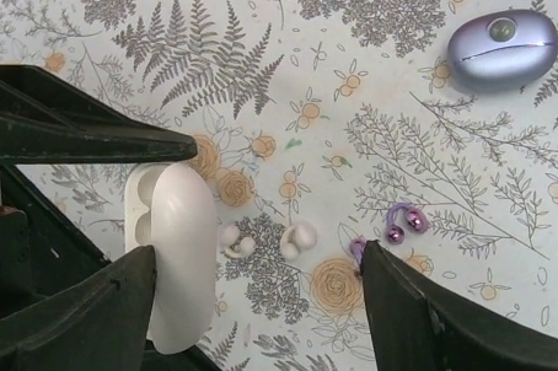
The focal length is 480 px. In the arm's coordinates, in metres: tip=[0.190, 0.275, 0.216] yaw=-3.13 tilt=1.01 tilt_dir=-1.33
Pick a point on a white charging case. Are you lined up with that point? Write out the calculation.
White charging case: at (168, 200)
Spot straight below the gripper: (360, 249)
Error right in the picture ≈ -0.029 m
Error up in the picture ≈ 0.018 m
Picture right, in the arm's axes = (cos(yaw), sin(yaw)) = (cos(-3.13), sin(-3.13)) = (-1.000, -0.012)
Picture up, in the arm's axes = (-sin(yaw), cos(yaw)) = (0.012, -1.000)
Move = error right × picture right + error up × picture up = -0.029 × (-1.000, -0.012) + 0.018 × (0.012, -1.000) = (0.029, -0.018) m
Goal = tip + move = (0.190, 0.275) + (0.029, -0.018) = (0.219, 0.257) m
Length of the move = √(0.029² + (-0.018)²) = 0.034 m
Lined up (within 0.02 m)? 0.034 ≥ 0.02, so no
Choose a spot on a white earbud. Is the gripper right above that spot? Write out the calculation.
White earbud: at (300, 237)
Spot straight below the gripper: (360, 249)
Error right in the picture ≈ -0.040 m
Error up in the picture ≈ 0.008 m
Picture right, in the arm's axes = (cos(yaw), sin(yaw)) = (cos(-3.13), sin(-3.13)) = (-1.000, -0.012)
Picture up, in the arm's axes = (-sin(yaw), cos(yaw)) = (0.012, -1.000)
Move = error right × picture right + error up × picture up = -0.040 × (-1.000, -0.012) + 0.008 × (0.012, -1.000) = (0.040, -0.008) m
Goal = tip + move = (0.190, 0.275) + (0.040, -0.008) = (0.230, 0.267) m
Length of the move = √(0.040² + (-0.008)²) = 0.041 m
Lined up (within 0.02 m)? 0.041 ≥ 0.02, so no
